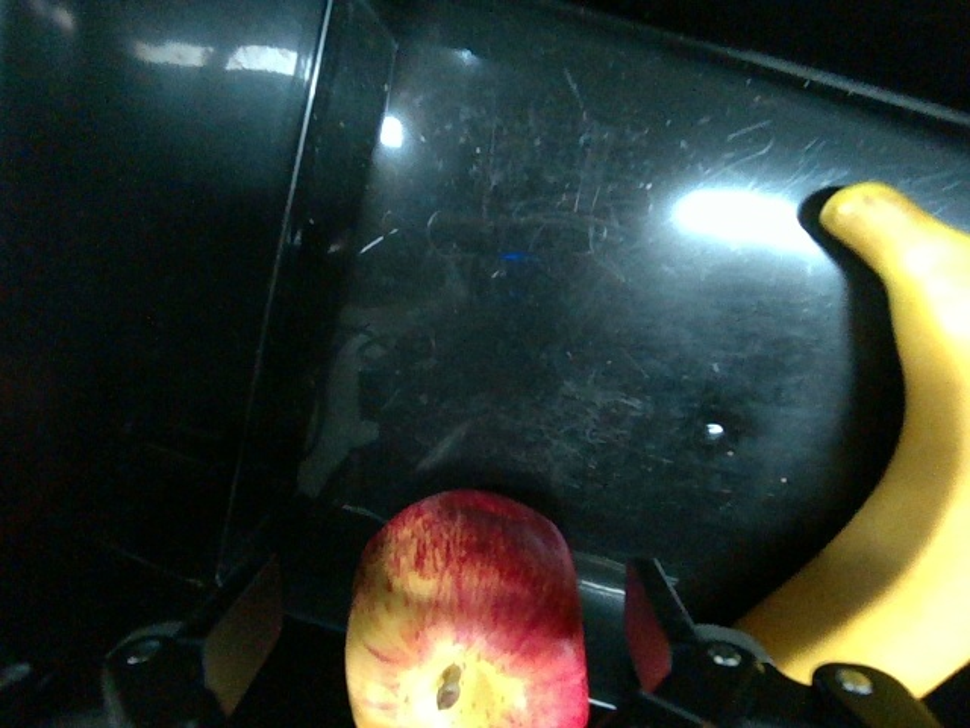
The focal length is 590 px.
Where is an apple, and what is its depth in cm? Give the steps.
Position in the image: (466, 622)
Endpoints: (352, 608), (579, 608)
Apparent size = 579 - 352 = 227 px
Physical size ≈ 5.7 cm
Depth = focal length * physical size / apparent size = 590 * 5.7 / 227 = 14.8 cm
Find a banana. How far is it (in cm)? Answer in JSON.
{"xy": [881, 599], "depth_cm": 16.2}
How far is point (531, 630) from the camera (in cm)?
13.7
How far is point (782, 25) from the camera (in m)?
0.147
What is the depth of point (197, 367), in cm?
16.2
